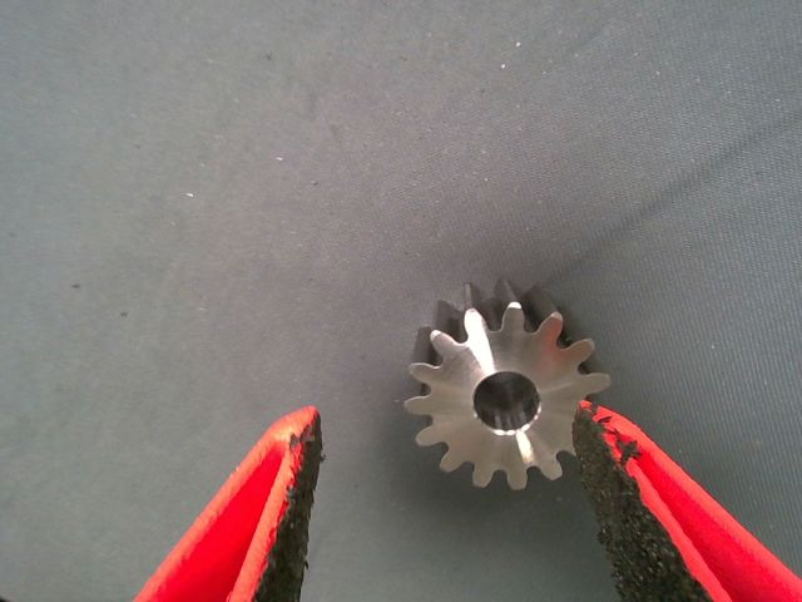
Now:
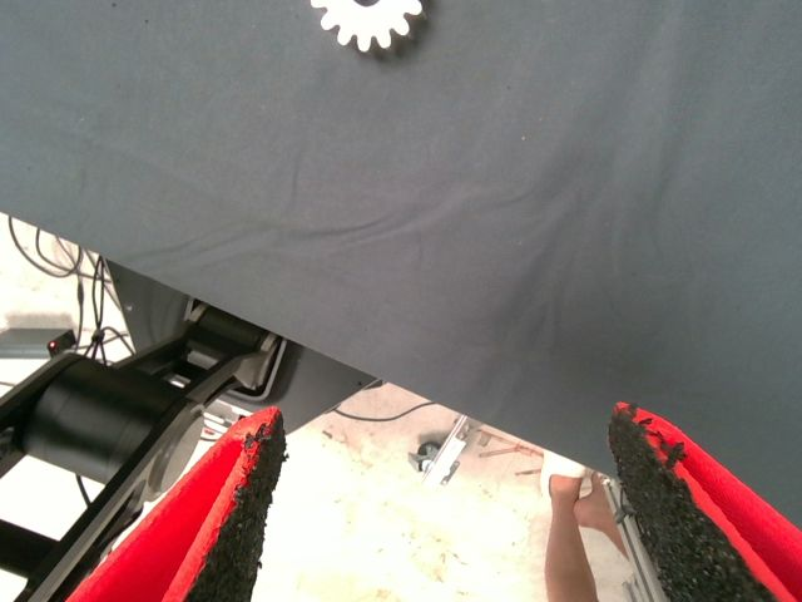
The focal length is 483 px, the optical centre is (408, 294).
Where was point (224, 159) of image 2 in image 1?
hidden
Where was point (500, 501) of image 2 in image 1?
out of view
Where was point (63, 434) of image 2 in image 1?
out of view
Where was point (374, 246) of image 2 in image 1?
out of view
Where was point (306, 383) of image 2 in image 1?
hidden
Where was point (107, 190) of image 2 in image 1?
[24, 530]
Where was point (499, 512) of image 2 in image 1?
out of view
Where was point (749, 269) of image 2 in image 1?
out of view
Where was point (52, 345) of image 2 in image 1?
out of view
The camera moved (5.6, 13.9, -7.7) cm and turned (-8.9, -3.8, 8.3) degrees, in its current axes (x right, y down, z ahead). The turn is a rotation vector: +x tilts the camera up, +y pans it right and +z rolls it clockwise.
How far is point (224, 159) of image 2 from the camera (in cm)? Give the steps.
In image 1: hidden, so can't triangulate
Estimated depth ≈ 26.6 cm
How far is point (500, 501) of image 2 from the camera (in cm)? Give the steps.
In image 1: out of view, so can't triangulate
Estimated depth ≈ 151.1 cm
